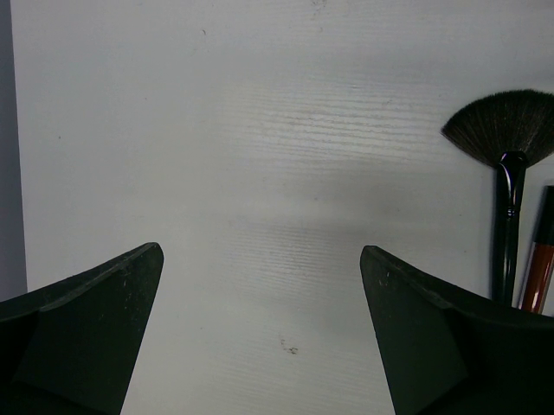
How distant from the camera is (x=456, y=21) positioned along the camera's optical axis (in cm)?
21.8

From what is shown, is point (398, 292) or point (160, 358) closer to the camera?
point (398, 292)

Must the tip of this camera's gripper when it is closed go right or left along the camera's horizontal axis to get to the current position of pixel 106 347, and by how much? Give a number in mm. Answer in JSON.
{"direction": "left", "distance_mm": 46}

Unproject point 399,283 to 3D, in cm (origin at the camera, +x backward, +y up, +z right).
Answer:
(-10.5, -2.2, 3.9)

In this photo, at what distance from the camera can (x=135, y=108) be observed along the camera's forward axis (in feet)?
0.94

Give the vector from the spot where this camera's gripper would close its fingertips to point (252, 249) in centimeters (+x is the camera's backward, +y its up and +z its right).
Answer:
(-13.0, -1.3, -1.2)

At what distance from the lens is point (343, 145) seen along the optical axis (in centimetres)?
24.9

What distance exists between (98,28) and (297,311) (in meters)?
0.29

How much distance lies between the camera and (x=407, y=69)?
230 mm

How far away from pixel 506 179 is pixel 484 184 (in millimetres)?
13

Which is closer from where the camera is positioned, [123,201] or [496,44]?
[496,44]

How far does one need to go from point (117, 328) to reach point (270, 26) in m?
0.23

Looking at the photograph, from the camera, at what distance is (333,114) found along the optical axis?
247 millimetres

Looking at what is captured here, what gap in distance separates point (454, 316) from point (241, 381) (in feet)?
0.89

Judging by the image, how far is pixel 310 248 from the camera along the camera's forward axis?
0.874 feet

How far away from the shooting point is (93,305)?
3.75 inches

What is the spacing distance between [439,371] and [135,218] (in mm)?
279

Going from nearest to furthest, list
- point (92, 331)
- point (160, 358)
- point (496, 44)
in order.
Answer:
1. point (92, 331)
2. point (496, 44)
3. point (160, 358)

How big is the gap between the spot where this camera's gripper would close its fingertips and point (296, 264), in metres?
0.13

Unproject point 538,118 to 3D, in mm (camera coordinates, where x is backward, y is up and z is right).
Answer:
(-210, 60, 167)

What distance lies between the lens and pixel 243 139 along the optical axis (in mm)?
267

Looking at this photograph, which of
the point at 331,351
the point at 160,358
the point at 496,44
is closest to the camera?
the point at 496,44

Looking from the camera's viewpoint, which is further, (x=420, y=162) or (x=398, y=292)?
(x=420, y=162)

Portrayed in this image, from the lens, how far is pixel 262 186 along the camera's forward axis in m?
0.27

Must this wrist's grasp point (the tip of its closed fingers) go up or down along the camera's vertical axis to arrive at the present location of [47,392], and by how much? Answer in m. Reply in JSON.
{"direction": "down", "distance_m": 0.024}

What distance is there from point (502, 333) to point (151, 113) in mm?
286

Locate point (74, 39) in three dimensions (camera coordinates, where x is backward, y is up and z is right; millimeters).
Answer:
(-292, 152, -173)
